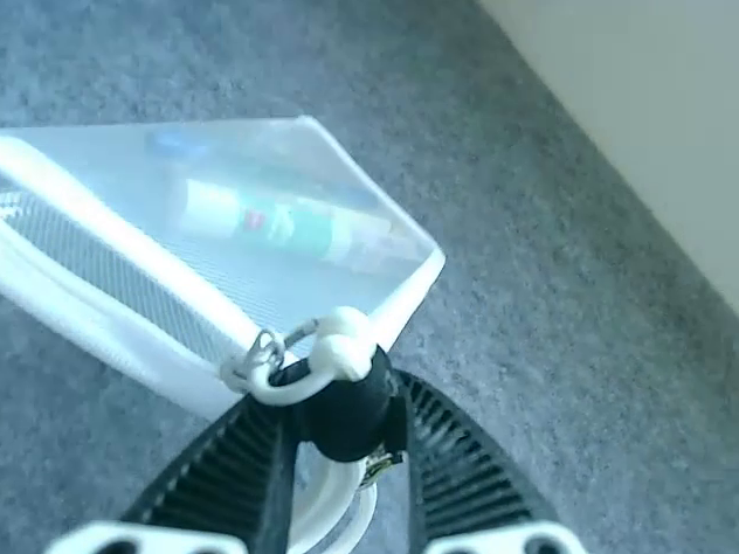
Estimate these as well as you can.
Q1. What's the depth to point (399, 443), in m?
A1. approx. 0.104 m

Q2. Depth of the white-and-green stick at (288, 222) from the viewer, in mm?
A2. approx. 269 mm

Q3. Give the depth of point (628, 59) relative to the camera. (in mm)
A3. approx. 415 mm

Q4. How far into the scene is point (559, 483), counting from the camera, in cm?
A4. approx. 28.0 cm

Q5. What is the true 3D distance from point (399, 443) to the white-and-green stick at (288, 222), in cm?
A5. approx. 18.2 cm

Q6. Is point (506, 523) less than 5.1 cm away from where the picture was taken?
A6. no

